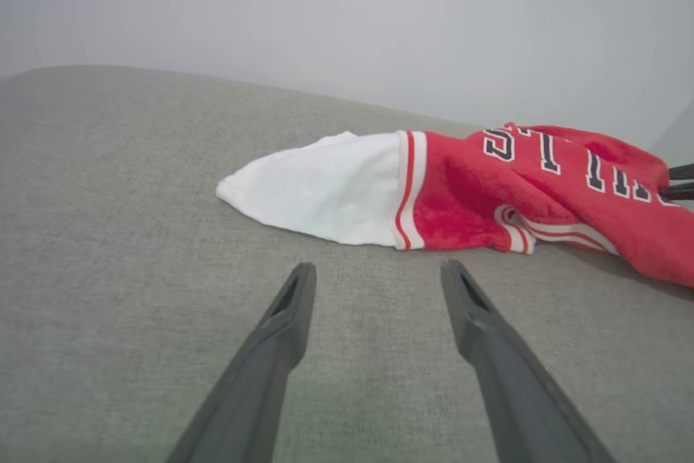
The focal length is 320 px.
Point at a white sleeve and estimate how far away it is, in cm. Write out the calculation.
Pixel: (317, 186)
Opposite edges: (218, 184), (402, 190)
Span in pixels = √((402 − 218)² + (190 − 184)²) = 184 px
True span ≈ 12.1 cm
Distance from the camera = focal length × true span ÷ span in pixels = 320 × 12.1 ÷ 184 = 21.0 cm
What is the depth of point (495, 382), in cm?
6.7
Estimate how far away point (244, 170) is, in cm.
21.3
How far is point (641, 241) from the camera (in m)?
0.205
